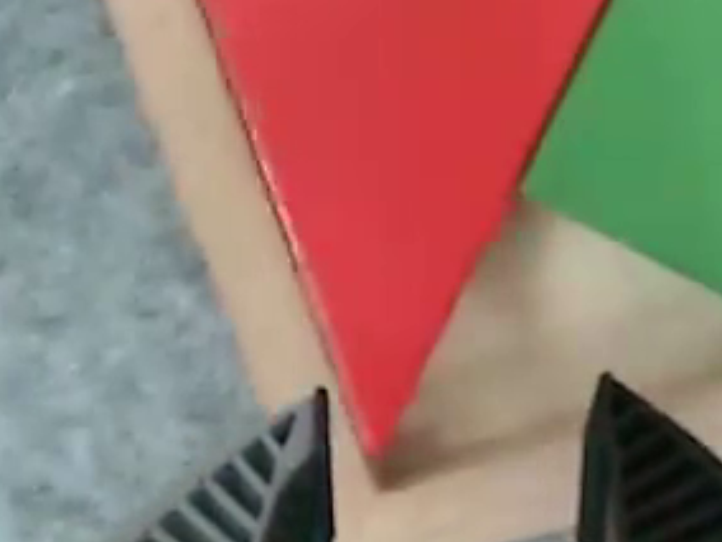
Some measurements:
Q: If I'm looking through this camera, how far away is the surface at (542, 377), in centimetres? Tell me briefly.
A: I'd say 13.9 cm.
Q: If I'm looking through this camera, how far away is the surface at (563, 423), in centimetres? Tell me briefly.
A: I'd say 13.8 cm.
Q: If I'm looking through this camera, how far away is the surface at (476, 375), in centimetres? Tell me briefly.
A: I'd say 14.0 cm.
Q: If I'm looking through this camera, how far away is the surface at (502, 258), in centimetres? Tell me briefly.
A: I'd say 13.8 cm.
